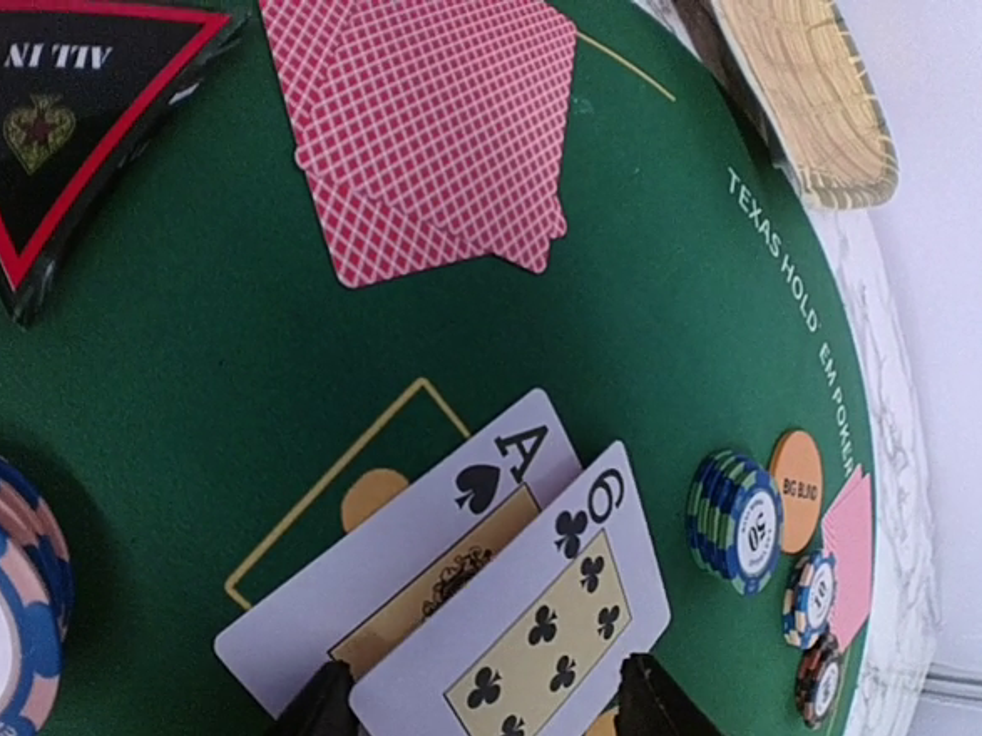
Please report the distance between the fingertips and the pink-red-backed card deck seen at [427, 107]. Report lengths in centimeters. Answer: It's 12.0 centimeters.
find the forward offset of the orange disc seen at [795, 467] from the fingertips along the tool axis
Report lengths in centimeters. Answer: 10.7 centimeters from the fingertips.
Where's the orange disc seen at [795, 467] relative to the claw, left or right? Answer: Right for the orange disc seen at [795, 467].
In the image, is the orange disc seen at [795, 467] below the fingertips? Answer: No.
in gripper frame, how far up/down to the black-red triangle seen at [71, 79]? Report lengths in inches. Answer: For the arm to point straight at the black-red triangle seen at [71, 79], its up/down shift in gripper coordinates is 4.1 inches up.
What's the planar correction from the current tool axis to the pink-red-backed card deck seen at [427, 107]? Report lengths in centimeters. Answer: In the gripper's frame, pointing the fingers straight at the pink-red-backed card deck seen at [427, 107] calls for a shift of 1.3 centimeters left and 9.4 centimeters up.
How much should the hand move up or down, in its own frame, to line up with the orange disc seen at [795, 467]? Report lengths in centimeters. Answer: For the arm to point straight at the orange disc seen at [795, 467], its up/down shift in gripper coordinates is 2.5 centimeters down.
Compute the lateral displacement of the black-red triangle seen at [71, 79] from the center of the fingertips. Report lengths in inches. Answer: Roughly 2.7 inches left for the black-red triangle seen at [71, 79].
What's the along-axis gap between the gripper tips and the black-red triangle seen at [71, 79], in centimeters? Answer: Around 2.1 centimeters to go.
